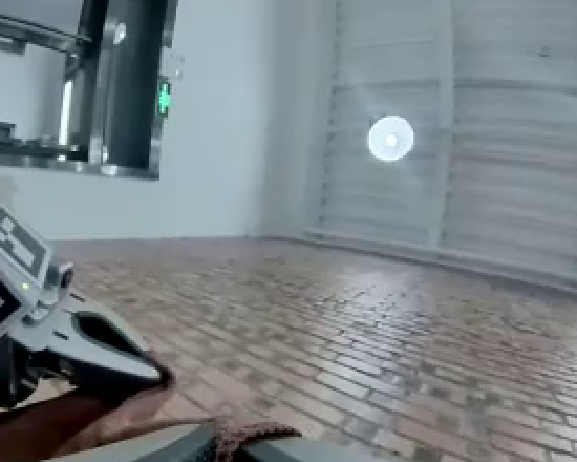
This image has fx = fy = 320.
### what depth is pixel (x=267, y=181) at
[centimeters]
~409.2 cm

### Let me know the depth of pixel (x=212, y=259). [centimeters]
~198.2 cm

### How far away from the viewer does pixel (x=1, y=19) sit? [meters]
~1.508 m

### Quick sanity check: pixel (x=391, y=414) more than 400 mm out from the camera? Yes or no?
yes

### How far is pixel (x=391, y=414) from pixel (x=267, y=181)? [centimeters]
~370.5 cm

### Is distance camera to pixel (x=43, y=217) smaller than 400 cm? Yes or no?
yes

